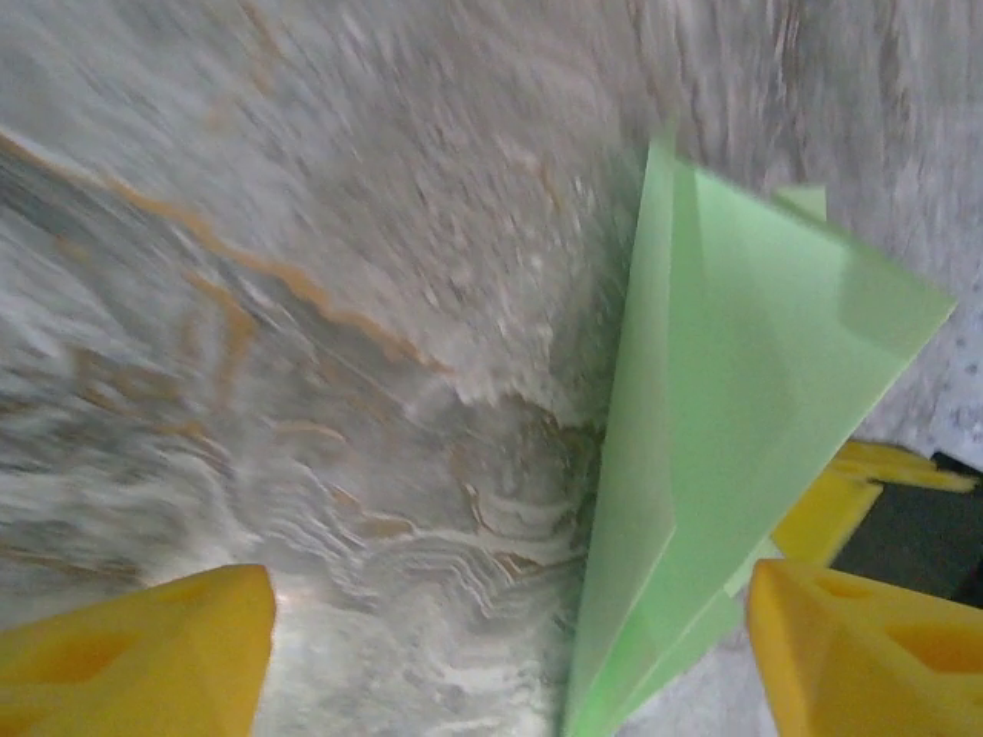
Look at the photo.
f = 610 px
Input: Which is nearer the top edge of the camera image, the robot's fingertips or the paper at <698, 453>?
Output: The paper at <698, 453>.
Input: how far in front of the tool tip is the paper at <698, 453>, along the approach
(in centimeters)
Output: 7.6 cm.
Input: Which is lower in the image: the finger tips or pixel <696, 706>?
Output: Pixel <696, 706>.
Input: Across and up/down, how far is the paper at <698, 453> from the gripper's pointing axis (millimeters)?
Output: 54 mm right, 24 mm down.
